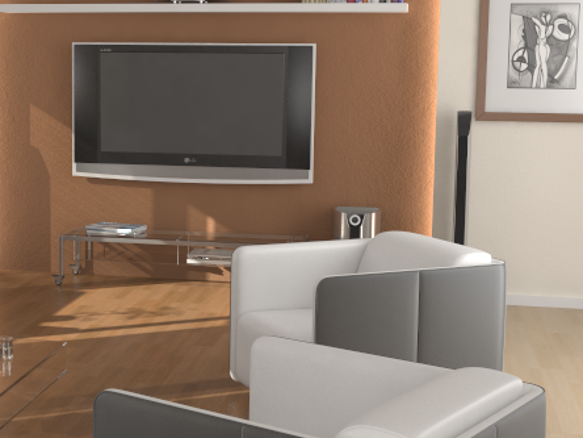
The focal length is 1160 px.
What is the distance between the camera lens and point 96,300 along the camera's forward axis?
6.99 m

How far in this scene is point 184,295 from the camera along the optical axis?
23.7ft

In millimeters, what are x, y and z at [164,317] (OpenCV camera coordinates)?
(-721, 561, 6605)

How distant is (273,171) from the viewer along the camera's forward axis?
749cm

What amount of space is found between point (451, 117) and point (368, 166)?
644 millimetres

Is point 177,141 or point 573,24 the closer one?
point 573,24

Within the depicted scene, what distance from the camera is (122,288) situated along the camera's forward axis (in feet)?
24.2

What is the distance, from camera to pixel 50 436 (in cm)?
453

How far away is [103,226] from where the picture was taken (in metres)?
7.41

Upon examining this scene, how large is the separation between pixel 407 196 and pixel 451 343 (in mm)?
2786

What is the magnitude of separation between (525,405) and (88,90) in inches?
202

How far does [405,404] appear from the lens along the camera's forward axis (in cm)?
274

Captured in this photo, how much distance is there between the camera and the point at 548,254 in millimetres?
7198

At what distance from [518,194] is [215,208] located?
6.23ft

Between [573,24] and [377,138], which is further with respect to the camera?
[377,138]

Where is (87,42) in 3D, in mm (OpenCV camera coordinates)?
(-1332, -1153, 7507)

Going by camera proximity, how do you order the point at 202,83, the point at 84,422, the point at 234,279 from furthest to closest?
1. the point at 202,83
2. the point at 234,279
3. the point at 84,422

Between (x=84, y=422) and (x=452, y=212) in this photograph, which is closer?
(x=84, y=422)

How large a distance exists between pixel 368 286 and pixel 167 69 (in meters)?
3.33

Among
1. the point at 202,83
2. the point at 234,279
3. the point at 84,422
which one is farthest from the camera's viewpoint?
the point at 202,83

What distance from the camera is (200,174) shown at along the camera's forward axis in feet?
24.8

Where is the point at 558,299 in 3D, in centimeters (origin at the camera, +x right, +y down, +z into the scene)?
(158, 48, 721)

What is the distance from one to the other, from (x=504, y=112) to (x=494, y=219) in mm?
642
